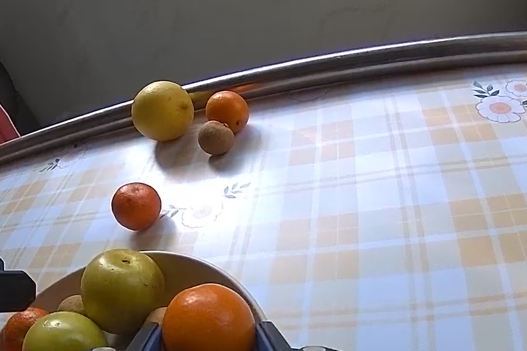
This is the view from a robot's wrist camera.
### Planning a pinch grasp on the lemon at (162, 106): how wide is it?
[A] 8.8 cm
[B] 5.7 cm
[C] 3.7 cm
B

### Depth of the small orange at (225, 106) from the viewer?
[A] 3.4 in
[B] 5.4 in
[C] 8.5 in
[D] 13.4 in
D

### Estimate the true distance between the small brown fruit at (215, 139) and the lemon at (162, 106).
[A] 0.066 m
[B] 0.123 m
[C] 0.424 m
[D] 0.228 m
A

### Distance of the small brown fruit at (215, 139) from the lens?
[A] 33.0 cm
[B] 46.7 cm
A

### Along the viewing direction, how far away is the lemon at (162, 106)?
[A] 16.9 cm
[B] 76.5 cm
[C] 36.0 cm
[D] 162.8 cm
C

